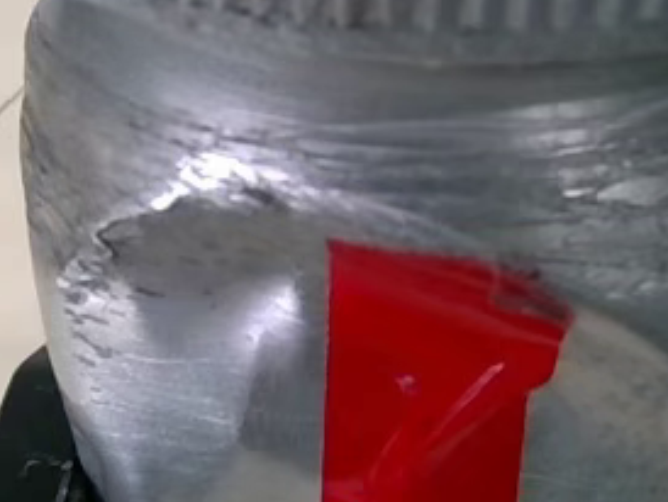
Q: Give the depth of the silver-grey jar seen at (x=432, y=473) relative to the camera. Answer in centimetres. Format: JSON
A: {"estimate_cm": 5.6}
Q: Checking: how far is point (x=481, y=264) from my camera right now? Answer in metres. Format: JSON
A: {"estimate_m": 0.054}
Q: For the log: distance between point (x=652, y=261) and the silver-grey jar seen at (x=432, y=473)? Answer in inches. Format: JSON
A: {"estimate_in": 0.7}
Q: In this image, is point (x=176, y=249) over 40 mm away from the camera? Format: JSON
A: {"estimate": true}
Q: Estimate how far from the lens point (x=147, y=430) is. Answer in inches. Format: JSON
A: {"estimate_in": 2.3}
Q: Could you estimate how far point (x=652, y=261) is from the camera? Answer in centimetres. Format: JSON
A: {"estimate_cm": 5.5}
